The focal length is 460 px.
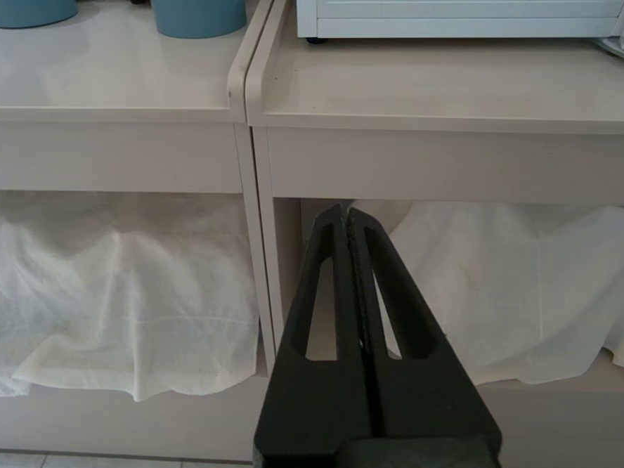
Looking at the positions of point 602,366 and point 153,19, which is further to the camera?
point 602,366

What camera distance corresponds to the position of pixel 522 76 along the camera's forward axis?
0.481 metres

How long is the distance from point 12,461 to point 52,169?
893 millimetres

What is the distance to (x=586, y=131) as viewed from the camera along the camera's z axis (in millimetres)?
424

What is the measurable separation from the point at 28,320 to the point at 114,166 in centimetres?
48.0

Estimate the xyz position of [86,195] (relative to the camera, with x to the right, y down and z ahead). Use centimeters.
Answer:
(-37.5, -6.4, 75.3)

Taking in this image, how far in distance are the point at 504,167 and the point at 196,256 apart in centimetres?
47.5

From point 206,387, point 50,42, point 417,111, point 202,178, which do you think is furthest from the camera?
point 206,387

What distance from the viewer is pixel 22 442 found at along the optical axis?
996 mm

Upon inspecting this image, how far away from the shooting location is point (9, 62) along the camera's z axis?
519 mm

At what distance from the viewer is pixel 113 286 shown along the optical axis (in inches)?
28.51

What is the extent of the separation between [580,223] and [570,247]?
0.127 ft

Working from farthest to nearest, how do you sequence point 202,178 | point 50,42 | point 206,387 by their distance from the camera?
point 206,387
point 50,42
point 202,178

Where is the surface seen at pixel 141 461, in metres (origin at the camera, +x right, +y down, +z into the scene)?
(-0.387, 0.515, 1.020)

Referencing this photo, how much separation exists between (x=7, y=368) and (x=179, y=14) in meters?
0.661

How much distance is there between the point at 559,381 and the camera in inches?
30.10

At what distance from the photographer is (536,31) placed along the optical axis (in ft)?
1.705

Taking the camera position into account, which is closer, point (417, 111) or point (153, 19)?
point (417, 111)

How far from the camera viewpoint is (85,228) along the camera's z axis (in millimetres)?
725

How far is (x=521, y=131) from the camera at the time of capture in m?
0.427

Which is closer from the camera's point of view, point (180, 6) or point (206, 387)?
point (180, 6)

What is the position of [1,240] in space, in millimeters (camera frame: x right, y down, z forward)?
(-502, 11, 730)

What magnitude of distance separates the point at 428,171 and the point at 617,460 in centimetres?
83.0
